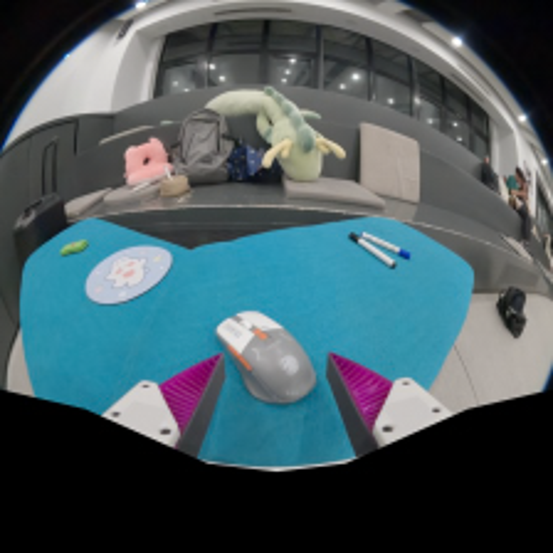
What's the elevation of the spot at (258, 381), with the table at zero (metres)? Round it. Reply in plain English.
Measured up from the table, the spot at (258, 381) is at 0.02 meters.
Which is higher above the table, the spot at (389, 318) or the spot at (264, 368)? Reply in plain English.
The one that's higher is the spot at (264, 368).
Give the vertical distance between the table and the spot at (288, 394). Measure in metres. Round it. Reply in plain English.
Measured up from the table, the spot at (288, 394) is at 0.02 meters.
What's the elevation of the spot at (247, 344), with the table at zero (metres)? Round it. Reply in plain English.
Relative to the table, the height of the spot at (247, 344) is 0.03 meters.
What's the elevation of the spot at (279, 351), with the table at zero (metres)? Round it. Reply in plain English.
Measured up from the table, the spot at (279, 351) is at 0.04 meters.
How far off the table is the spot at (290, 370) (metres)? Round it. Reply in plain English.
The spot at (290, 370) is 0.03 meters above the table.
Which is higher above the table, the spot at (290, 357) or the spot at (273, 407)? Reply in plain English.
The one that's higher is the spot at (290, 357).
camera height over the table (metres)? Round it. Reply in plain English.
The lens's height over the table is 0.21 meters.
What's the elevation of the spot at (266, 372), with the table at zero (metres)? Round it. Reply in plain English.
The spot at (266, 372) is 0.03 meters above the table.
